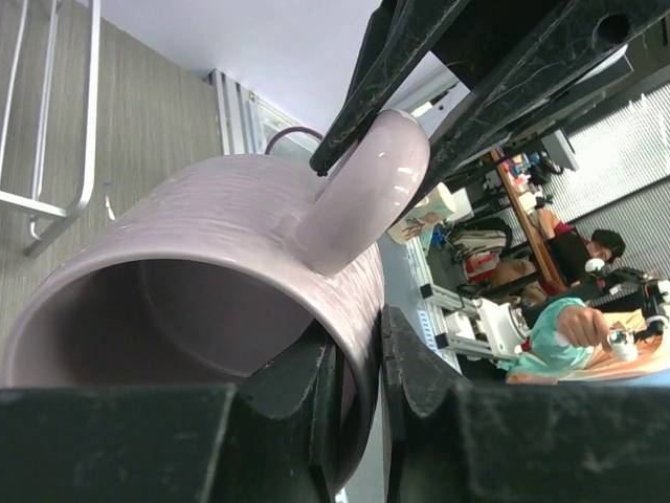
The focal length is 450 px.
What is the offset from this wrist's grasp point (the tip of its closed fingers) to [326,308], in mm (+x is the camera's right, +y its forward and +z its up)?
(-10, -45, 6)

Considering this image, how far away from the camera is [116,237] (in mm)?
104

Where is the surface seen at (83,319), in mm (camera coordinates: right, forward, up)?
(-77, 142, -21)

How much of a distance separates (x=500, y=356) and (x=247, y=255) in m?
1.06

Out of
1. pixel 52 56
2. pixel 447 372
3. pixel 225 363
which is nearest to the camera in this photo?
pixel 447 372

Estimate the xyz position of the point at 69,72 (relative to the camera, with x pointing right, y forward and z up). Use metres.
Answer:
(-0.286, 0.507, 0.193)

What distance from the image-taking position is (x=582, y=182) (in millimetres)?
3161

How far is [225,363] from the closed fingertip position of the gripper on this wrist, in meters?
0.07

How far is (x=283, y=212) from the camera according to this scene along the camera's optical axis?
0.393 feet

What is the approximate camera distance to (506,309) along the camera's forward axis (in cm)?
115.7

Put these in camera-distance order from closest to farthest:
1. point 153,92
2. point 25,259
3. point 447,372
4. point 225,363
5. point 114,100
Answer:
point 447,372 < point 225,363 < point 25,259 < point 114,100 < point 153,92

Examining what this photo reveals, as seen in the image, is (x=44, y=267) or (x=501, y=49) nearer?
(x=501, y=49)

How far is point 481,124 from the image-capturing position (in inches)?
4.79

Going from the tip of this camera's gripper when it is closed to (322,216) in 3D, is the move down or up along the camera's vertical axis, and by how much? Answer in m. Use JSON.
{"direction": "up", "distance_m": 0.027}

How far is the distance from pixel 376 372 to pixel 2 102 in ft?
1.57

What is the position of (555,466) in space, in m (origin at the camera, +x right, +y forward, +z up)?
(0.015, 0.029, -0.015)

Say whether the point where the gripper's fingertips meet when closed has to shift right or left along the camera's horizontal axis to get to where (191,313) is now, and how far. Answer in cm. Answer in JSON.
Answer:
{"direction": "left", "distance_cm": 6.7}

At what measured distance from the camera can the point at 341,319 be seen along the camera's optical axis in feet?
0.35

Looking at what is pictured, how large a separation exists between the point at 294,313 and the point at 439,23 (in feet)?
0.40

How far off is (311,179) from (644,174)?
3.57 m

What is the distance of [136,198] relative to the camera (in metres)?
0.50

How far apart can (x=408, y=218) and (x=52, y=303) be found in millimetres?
859

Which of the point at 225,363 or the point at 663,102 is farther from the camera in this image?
the point at 663,102

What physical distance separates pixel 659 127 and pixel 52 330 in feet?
12.28

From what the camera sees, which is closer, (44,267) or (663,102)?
(44,267)

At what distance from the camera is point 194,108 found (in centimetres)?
65.4

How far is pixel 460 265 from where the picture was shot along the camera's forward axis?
124.27 inches
